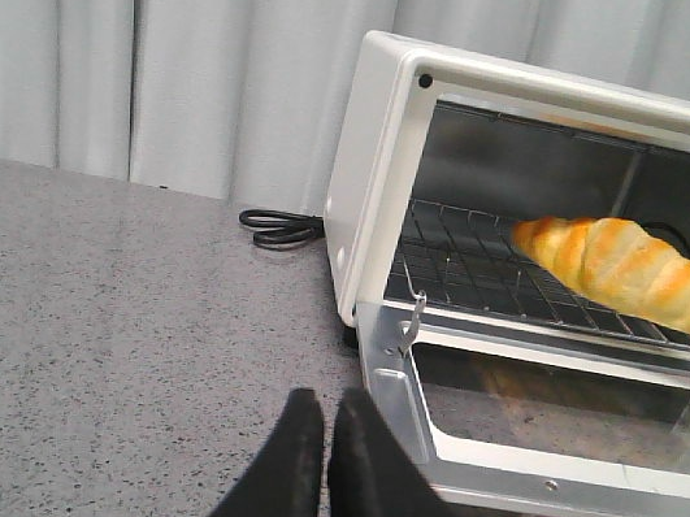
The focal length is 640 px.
1. Could you estimate how far point [51, 482] is from the camera?
Options: 44.9cm | 28.6cm
28.6cm
2. Could you estimate how far point [359, 242] is from the camera?
Options: 58.7cm | 84.4cm | 40.9cm | 28.5cm
40.9cm
3. Could you estimate how far point [650, 85] is from the camera?
Options: 36.2cm | 71.2cm | 9.4cm | 18.4cm
71.2cm
4. Could you estimate how far point [607, 26] is from the camera?
Options: 29.9cm | 6.2cm | 13.6cm | 65.8cm
65.8cm
